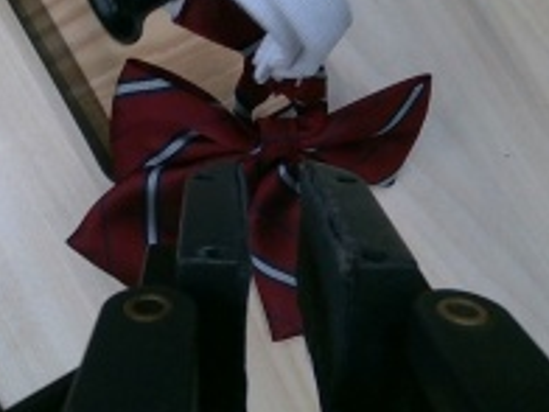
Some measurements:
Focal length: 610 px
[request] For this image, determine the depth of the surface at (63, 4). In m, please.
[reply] 0.268m
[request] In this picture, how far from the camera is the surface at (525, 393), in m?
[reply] 0.060m
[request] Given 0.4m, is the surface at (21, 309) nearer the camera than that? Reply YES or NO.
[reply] YES
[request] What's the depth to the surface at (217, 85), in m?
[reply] 0.274m
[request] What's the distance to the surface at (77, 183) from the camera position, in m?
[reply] 0.275m
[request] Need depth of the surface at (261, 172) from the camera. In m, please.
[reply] 0.246m
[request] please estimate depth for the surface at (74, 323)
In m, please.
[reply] 0.275m
